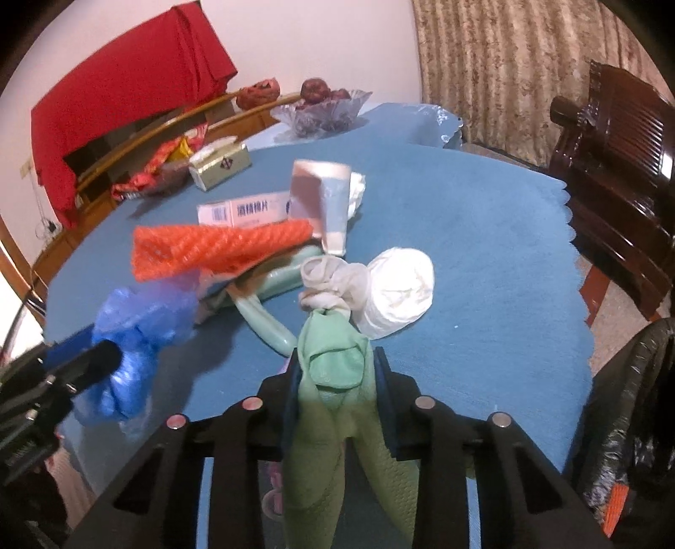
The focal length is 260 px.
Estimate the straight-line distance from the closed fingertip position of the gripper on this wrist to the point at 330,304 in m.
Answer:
0.032

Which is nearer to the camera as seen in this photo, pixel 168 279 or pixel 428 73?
pixel 168 279

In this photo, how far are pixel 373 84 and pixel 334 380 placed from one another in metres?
2.256

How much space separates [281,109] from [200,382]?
0.678 meters

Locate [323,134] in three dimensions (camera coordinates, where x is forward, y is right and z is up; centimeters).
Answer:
(54.8, -3.5, 37.1)

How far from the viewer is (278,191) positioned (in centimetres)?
36.1

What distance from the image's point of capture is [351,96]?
568mm

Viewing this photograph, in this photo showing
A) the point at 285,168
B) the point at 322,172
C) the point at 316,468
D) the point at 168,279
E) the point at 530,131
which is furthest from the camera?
the point at 530,131

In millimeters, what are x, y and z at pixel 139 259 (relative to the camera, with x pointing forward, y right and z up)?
(154, -150, 21)

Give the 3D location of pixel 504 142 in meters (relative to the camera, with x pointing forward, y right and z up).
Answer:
(1.495, 1.314, 1.142)

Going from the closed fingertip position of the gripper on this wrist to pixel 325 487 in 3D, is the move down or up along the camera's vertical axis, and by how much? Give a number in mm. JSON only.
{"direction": "down", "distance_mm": 47}

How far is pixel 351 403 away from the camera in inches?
4.44

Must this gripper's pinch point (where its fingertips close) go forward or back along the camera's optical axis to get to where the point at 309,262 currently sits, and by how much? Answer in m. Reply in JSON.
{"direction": "forward", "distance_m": 0.029}

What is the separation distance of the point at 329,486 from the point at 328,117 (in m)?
0.632

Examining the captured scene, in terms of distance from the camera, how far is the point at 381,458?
0.095 meters

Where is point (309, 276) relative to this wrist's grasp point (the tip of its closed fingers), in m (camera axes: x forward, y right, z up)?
(0.024, -0.018, 0.043)

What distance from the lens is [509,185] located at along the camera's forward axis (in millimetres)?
264

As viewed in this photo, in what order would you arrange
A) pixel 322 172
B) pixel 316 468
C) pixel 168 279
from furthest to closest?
pixel 322 172
pixel 168 279
pixel 316 468

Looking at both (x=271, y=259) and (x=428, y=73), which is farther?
(x=428, y=73)

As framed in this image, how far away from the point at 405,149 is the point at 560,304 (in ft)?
1.074

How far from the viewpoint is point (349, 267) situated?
155 mm

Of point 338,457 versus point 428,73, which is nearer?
point 338,457

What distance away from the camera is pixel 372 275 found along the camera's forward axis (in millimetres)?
157

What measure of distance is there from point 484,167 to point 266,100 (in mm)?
1278

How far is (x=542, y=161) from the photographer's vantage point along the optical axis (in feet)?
4.254

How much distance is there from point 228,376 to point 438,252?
0.199m

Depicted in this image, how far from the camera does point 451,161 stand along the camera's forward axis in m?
0.318
